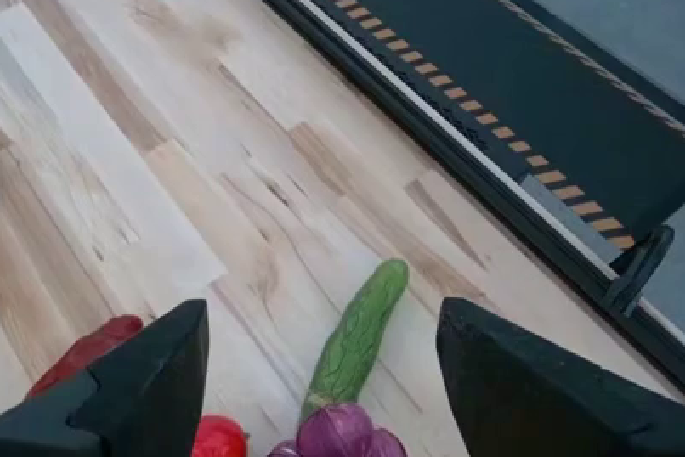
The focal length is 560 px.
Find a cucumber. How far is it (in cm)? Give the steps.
Location: (347, 355)
Edge pixels: (333, 332), (379, 351)
Size in the image = sqrt((379 - 333)^2 + (351 - 332)^2) = 50 px
Physical size ≈ 3.7 cm
Distance from the camera = focal length * physical size / size in the image = 560 * 3.7 / 50 = 41.4 cm
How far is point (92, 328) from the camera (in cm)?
44.5
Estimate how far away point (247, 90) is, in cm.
57.5
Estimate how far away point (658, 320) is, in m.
0.443
